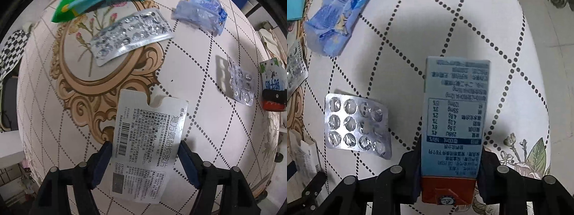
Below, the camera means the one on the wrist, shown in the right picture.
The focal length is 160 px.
gripper opening for the blue drink carton @ (454, 114) (m)	0.031
the blue drink carton @ (454, 114) z distance from camera (m)	0.075
